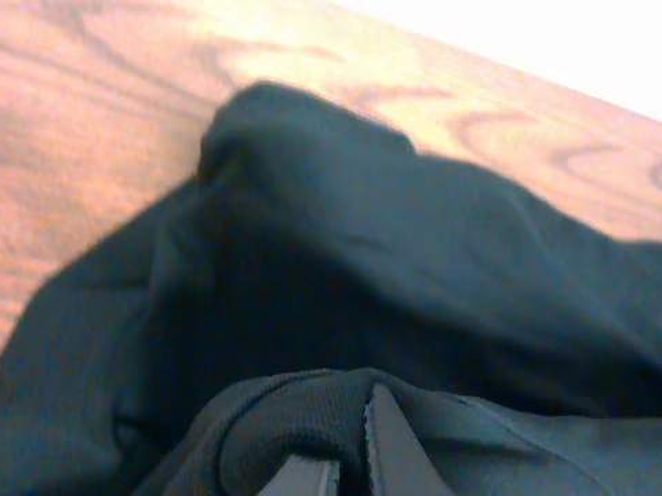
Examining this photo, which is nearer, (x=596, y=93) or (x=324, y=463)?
(x=324, y=463)

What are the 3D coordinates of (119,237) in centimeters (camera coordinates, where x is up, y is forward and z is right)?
(0.5, 24.1, -11.1)

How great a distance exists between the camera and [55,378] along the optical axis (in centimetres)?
20.7

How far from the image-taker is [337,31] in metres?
0.361

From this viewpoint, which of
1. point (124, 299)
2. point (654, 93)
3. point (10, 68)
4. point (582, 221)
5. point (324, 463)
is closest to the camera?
point (324, 463)

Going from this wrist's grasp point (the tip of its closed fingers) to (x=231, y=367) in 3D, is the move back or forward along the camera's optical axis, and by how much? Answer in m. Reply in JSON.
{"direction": "forward", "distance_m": 0.136}

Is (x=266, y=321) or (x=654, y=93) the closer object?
(x=266, y=321)

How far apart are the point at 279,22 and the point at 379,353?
25.6cm

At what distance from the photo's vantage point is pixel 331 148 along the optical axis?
0.954ft

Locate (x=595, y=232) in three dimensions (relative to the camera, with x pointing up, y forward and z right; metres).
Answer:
(0.014, 0.370, 0.225)

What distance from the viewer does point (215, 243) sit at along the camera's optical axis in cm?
25.0

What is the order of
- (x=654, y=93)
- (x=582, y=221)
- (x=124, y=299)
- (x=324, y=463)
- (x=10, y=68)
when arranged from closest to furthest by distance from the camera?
1. (x=324, y=463)
2. (x=124, y=299)
3. (x=10, y=68)
4. (x=582, y=221)
5. (x=654, y=93)

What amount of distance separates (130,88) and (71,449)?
0.666 feet

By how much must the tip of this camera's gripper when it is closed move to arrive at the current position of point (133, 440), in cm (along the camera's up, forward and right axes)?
(-5.4, 11.1, -9.3)

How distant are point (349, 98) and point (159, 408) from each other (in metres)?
0.246

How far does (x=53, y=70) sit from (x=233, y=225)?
14.1 centimetres

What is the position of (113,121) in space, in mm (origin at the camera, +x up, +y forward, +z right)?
(74, 268, -127)

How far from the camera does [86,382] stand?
209mm

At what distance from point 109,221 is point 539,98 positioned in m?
0.391

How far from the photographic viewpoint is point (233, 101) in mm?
288

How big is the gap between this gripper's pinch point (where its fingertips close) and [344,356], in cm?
15.8

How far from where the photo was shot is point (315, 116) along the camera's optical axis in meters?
0.302

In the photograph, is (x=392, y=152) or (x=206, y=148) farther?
(x=392, y=152)

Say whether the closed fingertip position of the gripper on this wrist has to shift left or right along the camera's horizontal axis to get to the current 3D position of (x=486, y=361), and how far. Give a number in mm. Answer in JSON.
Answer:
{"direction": "right", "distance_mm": 96}

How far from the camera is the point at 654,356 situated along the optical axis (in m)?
0.324

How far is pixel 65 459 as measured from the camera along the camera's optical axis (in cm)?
19.3

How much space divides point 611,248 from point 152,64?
1.249 feet
